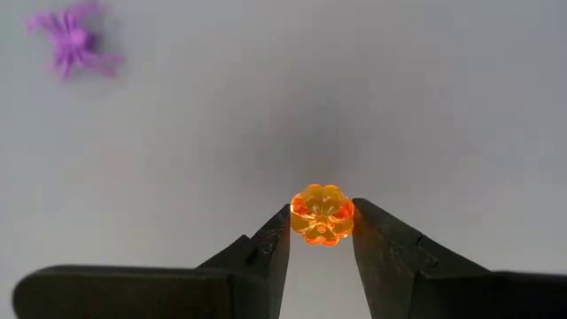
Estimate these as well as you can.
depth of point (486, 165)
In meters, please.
It's 0.115 meters away.
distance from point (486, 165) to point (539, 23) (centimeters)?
My estimate is 5.3 centimeters.
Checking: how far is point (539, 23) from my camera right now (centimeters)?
Roughly 10.2 centimeters.
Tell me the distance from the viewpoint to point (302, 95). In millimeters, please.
The depth is 111 millimeters.
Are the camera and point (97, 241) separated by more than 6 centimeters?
yes
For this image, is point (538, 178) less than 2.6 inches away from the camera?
no
